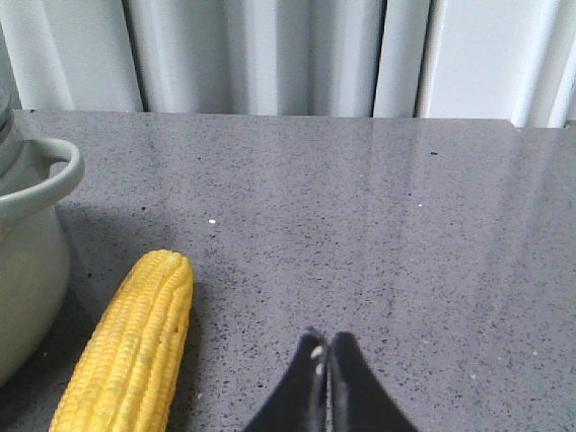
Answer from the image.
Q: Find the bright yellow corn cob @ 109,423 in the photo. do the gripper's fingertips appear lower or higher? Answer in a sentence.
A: The gripper's fingertips are higher in the photo.
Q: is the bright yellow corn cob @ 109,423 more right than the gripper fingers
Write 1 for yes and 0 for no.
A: 0
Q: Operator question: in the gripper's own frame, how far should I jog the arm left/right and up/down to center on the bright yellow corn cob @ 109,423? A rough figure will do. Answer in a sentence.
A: The gripper should go 10 cm to the left and 9 cm down.
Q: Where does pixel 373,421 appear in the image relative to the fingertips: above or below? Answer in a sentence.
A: Pixel 373,421 appears below the fingertips in the image.
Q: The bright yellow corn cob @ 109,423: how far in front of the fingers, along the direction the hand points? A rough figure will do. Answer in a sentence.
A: Counting only the direction the gripper points, the bright yellow corn cob @ 109,423 is ahead of the jaw tips by 8 cm.
